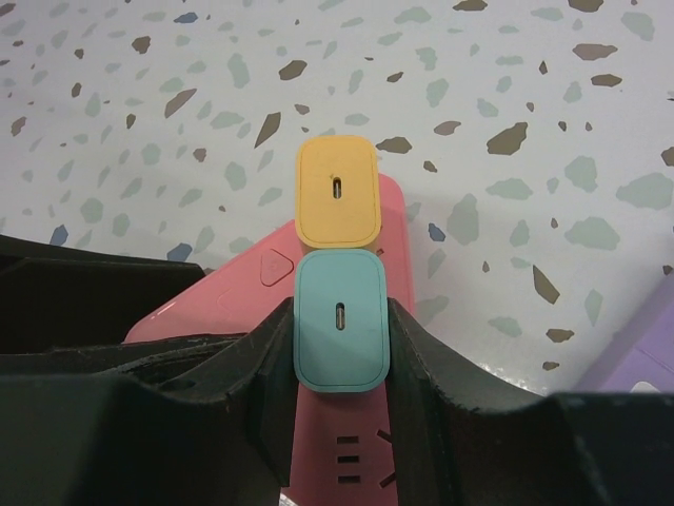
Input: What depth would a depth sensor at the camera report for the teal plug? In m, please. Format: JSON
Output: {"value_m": 0.118}
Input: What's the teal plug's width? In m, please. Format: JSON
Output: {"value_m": 0.027}
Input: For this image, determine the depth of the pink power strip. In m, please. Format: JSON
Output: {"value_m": 0.140}
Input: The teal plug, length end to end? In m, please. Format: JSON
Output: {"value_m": 0.042}
